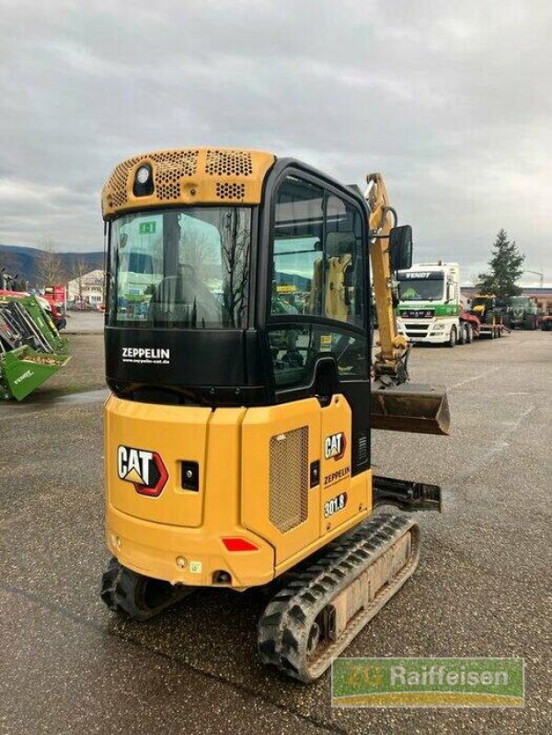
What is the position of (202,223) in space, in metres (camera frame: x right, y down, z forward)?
(-0.37, -0.73, 3.01)

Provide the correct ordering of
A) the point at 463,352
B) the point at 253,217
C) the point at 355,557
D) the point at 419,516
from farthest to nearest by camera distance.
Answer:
the point at 463,352 → the point at 419,516 → the point at 355,557 → the point at 253,217

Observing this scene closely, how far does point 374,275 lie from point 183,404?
2.95m

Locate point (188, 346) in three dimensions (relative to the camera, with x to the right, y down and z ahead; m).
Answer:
(-0.44, -0.10, 3.01)

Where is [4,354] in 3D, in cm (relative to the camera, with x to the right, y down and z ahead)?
(-542, -27, 1186)

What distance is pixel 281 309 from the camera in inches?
124

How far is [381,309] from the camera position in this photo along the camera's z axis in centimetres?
567

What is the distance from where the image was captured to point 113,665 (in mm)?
3357

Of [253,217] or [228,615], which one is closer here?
[253,217]

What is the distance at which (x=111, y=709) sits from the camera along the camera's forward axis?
3.00m

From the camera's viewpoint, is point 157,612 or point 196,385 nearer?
point 196,385

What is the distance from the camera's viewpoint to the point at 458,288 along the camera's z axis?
24891 mm

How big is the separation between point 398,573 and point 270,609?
1.45m

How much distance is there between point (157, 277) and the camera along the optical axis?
3146 mm

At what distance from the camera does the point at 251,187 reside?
2947mm

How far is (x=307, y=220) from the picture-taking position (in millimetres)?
3369

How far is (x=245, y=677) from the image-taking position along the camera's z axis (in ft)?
10.6

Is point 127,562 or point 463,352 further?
point 463,352

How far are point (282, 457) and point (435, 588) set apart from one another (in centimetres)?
189

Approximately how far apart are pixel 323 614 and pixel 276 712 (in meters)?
0.57

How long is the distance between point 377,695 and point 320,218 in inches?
104

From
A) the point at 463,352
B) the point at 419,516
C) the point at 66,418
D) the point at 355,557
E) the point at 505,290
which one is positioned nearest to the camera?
the point at 355,557

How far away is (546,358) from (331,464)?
63.9 feet
